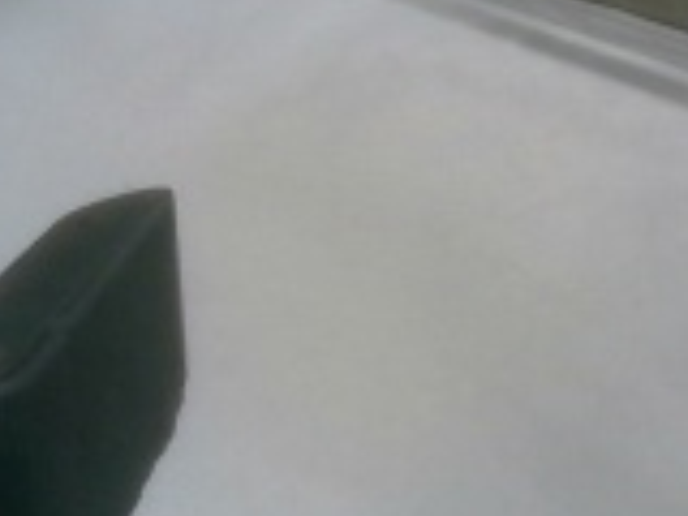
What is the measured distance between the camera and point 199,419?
220 mm

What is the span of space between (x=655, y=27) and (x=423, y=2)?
77 millimetres

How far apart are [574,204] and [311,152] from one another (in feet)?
0.26

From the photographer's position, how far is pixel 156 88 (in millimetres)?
308

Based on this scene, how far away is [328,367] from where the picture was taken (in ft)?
0.72

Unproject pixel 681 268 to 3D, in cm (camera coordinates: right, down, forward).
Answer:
(7.6, 0.2, 20.7)

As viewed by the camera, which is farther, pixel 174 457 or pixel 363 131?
pixel 363 131

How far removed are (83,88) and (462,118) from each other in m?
0.14

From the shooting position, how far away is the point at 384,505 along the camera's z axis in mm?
194

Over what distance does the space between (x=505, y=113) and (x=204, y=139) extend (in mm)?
92

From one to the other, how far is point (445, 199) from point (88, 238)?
0.16m

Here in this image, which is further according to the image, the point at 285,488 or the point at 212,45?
the point at 212,45

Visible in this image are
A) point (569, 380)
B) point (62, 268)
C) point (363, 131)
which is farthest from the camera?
point (363, 131)

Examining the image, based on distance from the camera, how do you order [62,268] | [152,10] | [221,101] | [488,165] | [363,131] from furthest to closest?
[152,10] → [221,101] → [363,131] → [488,165] → [62,268]

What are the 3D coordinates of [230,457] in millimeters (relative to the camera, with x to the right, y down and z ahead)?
(-24, 43, 211)

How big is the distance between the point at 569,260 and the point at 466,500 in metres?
0.06

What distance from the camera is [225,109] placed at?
290 millimetres

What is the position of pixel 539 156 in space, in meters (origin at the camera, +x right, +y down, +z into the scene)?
(0.052, -0.027, 0.241)

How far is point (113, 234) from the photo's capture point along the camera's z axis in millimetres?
88

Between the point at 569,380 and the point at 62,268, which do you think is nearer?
the point at 62,268

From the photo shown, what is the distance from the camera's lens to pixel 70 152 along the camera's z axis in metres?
0.30

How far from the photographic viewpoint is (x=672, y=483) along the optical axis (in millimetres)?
178

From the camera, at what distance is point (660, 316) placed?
7.93 inches
